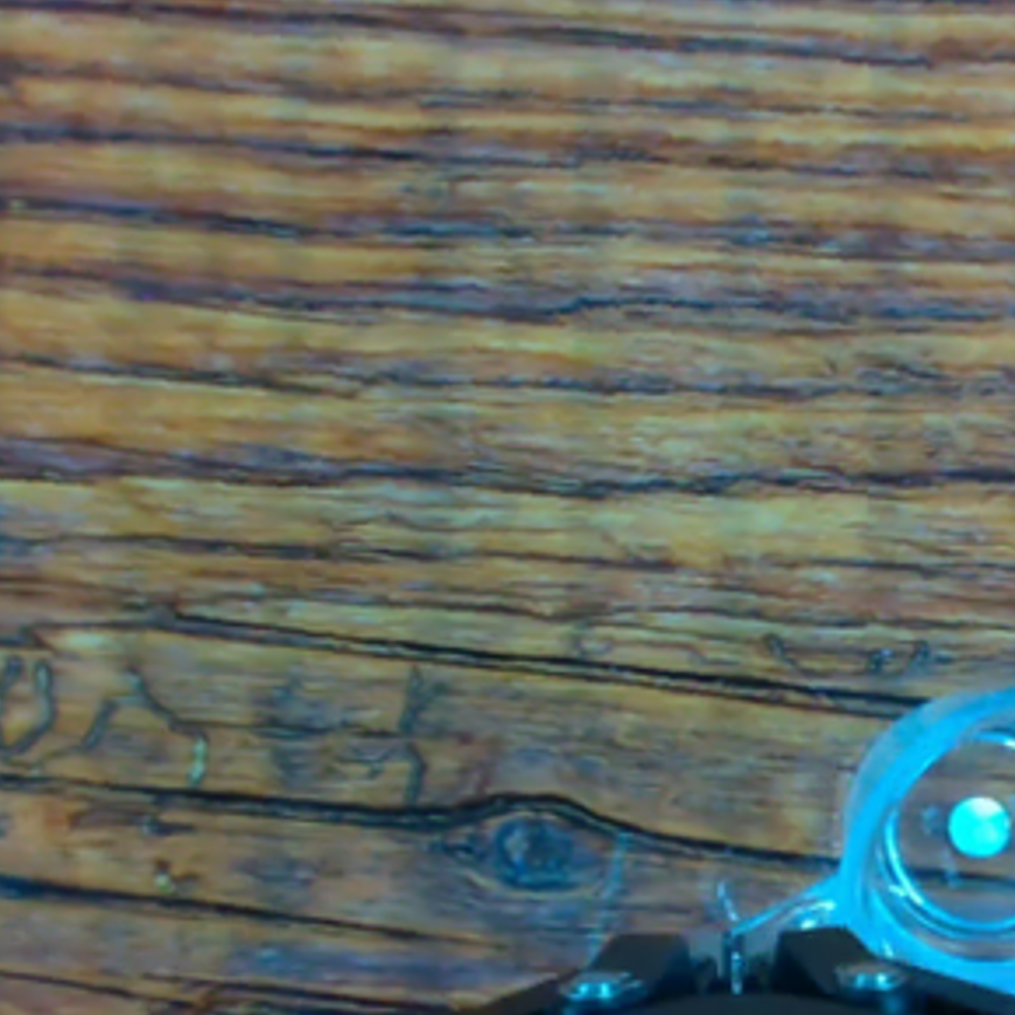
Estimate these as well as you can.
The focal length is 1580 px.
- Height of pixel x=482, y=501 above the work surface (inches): 0.0
